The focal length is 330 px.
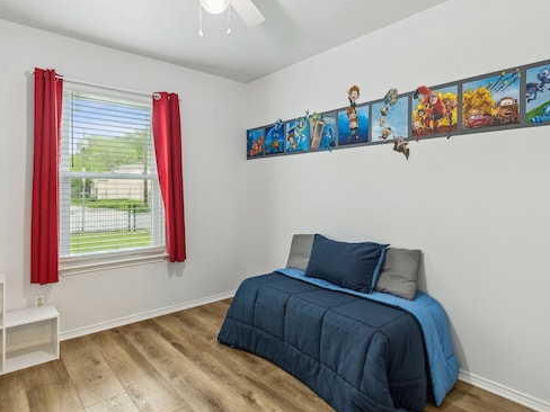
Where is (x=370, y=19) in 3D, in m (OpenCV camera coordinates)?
(0.73, -1.45, 2.53)

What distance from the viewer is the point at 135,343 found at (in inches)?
109

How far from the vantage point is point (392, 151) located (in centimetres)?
264

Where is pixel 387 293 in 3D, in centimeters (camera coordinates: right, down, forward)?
(81, 63, 242)

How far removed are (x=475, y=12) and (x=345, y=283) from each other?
2.05 metres

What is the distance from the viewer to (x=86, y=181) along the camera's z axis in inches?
116

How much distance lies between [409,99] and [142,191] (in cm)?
259

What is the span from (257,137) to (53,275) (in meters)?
2.44

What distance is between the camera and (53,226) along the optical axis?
262cm

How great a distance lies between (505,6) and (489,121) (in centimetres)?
70

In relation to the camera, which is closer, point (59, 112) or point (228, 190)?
point (59, 112)

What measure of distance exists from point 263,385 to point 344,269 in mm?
987

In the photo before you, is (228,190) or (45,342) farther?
(228,190)

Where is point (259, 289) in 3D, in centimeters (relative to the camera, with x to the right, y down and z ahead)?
(-13, 67, 264)

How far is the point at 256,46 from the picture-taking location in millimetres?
2961

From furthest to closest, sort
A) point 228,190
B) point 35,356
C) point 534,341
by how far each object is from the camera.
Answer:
point 228,190 → point 35,356 → point 534,341

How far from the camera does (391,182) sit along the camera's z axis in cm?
266

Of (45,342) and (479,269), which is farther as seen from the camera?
(45,342)

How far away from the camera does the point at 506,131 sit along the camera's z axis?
2.09 metres

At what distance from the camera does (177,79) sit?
342 cm

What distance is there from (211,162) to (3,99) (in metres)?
1.91

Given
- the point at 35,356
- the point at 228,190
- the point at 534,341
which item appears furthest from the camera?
the point at 228,190

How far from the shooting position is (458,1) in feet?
7.39
